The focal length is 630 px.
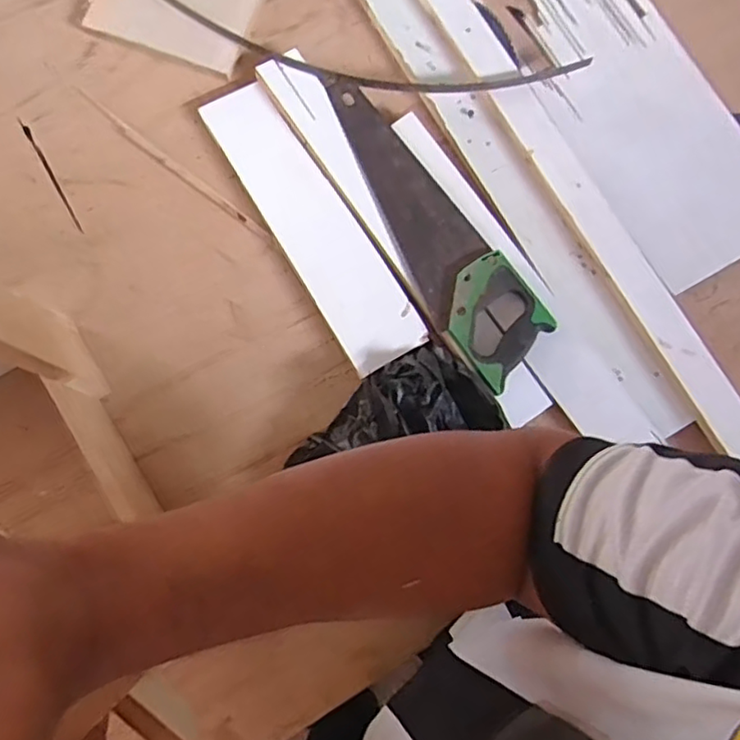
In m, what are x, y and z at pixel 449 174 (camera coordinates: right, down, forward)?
(0.101, -0.249, 0.802)

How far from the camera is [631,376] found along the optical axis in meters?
0.769

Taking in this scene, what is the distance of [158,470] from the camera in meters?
0.751

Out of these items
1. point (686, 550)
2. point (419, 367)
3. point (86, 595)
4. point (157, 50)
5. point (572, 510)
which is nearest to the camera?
point (86, 595)

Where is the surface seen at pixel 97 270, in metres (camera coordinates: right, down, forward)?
(-0.339, -0.124, 0.781)

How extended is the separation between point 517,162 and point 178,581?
2.323ft

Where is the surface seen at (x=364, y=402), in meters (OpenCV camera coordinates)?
(-0.006, 0.038, 0.741)

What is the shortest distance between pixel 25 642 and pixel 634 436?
69.7 centimetres

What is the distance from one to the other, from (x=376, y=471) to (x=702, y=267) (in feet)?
2.415

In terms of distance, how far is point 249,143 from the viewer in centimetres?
80.4

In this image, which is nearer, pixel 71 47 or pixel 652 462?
pixel 652 462

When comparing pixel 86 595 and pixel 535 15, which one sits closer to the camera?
pixel 86 595

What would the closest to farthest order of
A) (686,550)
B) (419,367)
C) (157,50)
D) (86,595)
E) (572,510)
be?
(86,595), (686,550), (572,510), (419,367), (157,50)

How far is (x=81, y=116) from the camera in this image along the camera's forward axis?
2.721 ft

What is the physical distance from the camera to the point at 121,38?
839 millimetres

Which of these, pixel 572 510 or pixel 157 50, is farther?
pixel 157 50

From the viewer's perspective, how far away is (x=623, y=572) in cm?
26.8

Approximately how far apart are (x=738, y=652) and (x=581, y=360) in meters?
0.568

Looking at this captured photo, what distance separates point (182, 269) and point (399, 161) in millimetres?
306

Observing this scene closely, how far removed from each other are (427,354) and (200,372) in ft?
0.900

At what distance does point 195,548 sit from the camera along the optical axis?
0.254m

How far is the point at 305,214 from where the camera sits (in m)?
0.786

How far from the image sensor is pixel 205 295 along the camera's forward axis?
77.5 cm
